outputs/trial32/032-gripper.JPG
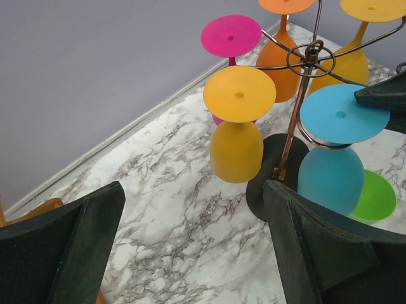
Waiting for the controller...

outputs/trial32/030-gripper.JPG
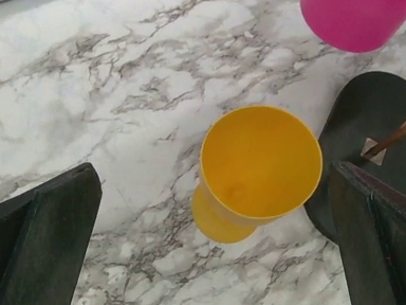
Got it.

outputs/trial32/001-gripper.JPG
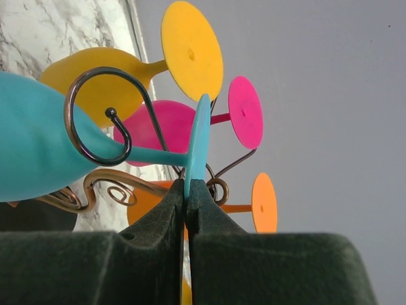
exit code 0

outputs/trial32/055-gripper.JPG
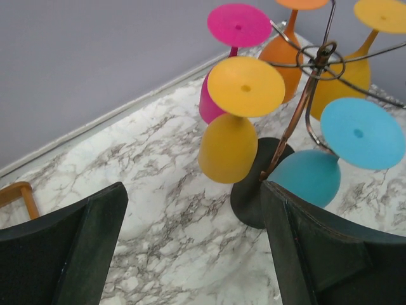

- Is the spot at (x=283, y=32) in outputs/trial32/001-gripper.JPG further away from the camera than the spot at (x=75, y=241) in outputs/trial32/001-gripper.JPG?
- yes
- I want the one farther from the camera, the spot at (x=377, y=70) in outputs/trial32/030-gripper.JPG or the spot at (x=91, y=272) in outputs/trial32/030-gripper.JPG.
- the spot at (x=377, y=70) in outputs/trial32/030-gripper.JPG
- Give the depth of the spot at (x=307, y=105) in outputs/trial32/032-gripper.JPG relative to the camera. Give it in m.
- about 0.242m
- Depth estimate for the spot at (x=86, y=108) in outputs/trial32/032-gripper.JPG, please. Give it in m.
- about 0.580m
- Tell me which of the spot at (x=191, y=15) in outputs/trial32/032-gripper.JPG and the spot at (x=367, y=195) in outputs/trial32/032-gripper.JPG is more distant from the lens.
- the spot at (x=191, y=15) in outputs/trial32/032-gripper.JPG
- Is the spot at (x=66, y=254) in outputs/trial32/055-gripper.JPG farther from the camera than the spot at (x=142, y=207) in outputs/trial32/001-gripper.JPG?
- no
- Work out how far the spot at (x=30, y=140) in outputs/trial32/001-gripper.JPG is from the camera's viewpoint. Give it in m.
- about 0.131m
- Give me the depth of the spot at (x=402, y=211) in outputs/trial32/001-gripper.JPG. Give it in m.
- about 0.499m
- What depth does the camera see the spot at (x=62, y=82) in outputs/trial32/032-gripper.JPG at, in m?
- about 0.506m
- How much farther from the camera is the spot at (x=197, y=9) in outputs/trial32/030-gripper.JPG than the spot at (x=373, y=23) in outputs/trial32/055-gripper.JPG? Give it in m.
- 0.222m
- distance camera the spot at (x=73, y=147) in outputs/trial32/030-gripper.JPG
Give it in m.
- about 0.444m
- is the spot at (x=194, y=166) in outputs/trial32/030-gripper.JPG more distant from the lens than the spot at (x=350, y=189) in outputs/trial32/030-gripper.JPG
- yes
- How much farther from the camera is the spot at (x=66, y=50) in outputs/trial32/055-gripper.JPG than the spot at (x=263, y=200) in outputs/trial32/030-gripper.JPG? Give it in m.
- 0.109m
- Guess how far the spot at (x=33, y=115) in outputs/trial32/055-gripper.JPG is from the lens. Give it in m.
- about 0.525m
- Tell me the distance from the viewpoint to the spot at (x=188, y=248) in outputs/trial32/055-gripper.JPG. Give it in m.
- about 0.485m
